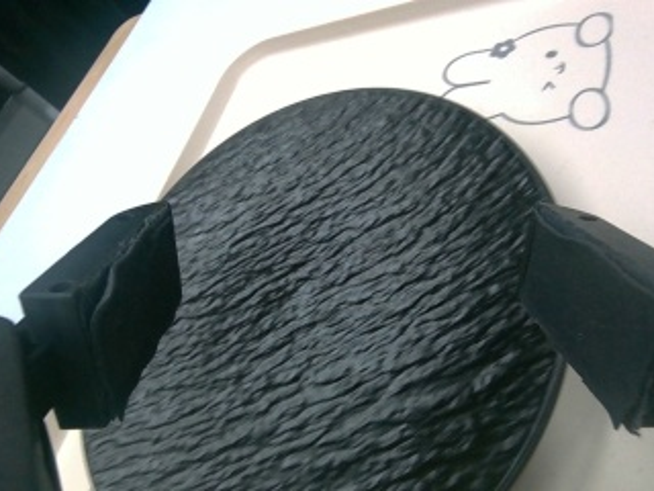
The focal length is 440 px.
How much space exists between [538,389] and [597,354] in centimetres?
4.6

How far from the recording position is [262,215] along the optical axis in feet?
0.672

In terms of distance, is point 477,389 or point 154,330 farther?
point 477,389

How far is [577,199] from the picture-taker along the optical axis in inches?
6.38

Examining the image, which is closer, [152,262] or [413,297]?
[152,262]

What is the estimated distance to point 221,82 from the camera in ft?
1.007

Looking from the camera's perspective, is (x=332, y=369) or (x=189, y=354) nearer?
(x=332, y=369)

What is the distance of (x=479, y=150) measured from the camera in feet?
0.546

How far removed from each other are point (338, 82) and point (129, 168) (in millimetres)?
173

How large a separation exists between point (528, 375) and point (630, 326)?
56 mm

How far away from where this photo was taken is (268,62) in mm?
310

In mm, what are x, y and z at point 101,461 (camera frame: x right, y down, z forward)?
(-89, 85, 170)

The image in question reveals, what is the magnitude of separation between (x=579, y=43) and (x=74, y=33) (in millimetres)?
1970

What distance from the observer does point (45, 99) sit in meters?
1.602

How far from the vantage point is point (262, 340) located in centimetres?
17.6

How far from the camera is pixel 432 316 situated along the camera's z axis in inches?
5.84

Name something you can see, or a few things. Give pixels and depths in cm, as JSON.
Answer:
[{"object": "plate", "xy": [344, 174], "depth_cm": 19.4}]

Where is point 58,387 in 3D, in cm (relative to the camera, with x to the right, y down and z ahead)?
(-4.4, 2.3, 7.1)
